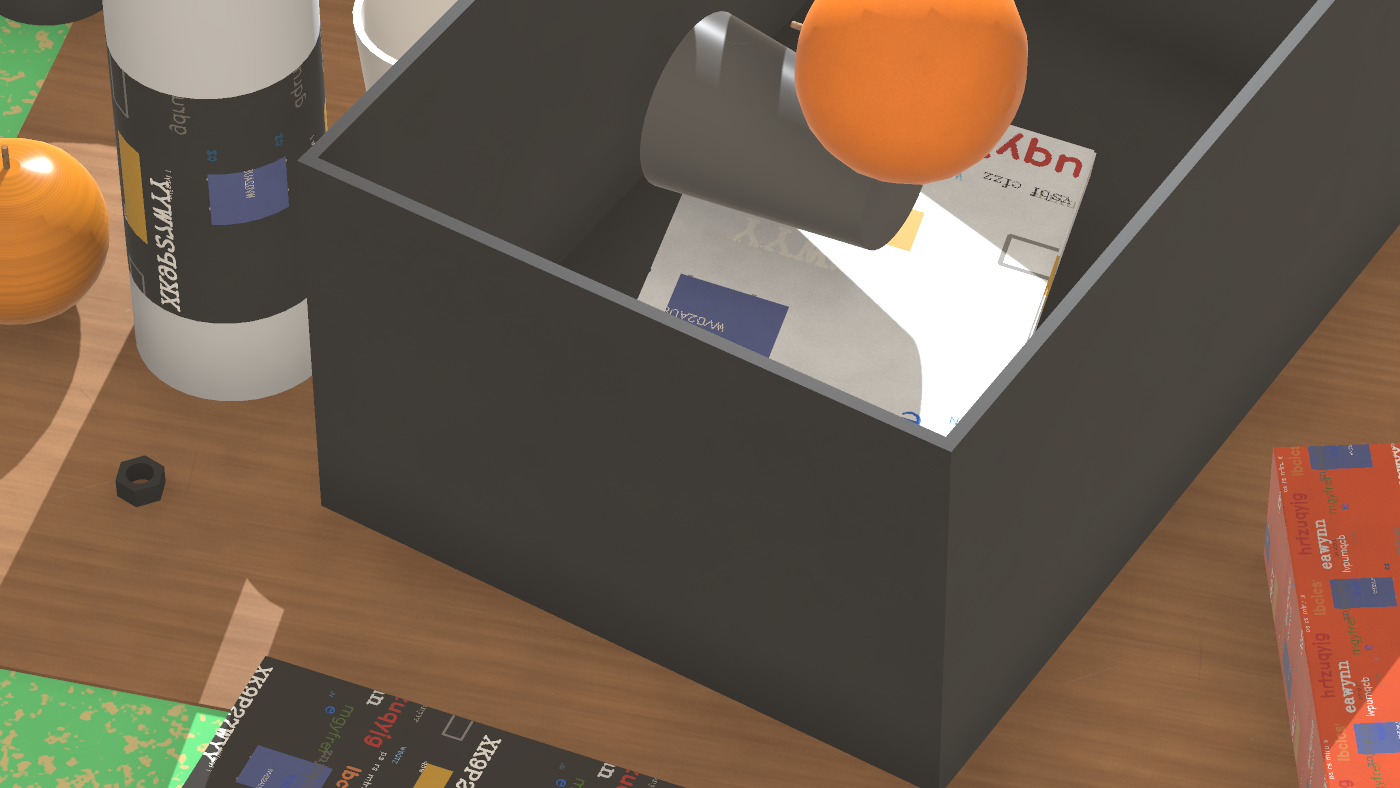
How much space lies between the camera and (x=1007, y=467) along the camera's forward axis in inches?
79.31

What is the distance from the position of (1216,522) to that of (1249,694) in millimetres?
84

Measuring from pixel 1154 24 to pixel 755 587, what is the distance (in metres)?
0.38

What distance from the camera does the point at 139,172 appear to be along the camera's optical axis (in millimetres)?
2155

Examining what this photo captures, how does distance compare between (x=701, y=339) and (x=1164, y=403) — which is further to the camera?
(x=1164, y=403)

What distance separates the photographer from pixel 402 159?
2.12m

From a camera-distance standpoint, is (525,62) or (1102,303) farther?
(525,62)

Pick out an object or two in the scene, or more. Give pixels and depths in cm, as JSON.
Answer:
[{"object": "cup", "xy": [757, 140], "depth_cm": 215.5}]

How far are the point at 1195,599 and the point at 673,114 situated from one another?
0.26 meters

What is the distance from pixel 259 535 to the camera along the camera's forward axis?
217.2cm

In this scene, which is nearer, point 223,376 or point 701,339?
point 701,339

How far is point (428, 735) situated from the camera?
81.89 inches

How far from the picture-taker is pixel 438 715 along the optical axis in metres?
2.09

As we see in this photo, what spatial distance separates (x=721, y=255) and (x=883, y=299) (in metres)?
0.06

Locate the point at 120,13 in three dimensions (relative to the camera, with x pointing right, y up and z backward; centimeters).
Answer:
(-20.2, 13.3, -210.4)

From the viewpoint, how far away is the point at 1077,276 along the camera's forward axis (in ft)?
7.42

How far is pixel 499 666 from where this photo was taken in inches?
83.73

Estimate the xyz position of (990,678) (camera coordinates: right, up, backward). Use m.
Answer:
(0.100, -0.098, -2.082)
